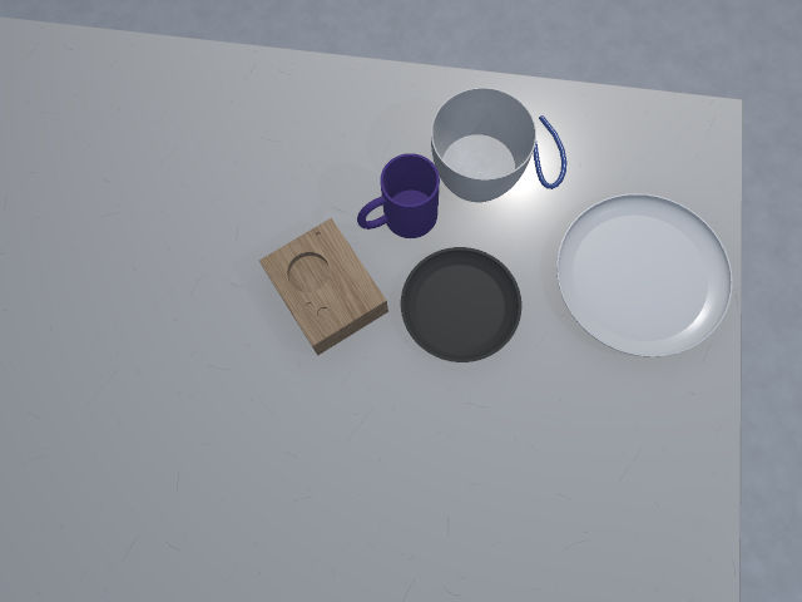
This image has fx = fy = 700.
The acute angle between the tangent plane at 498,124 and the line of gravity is 13°.
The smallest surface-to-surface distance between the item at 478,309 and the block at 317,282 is 0.6 inches.
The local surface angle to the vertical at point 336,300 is 90°.
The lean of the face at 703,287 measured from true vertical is 88°.
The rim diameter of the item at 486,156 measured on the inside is 4.6 inches.
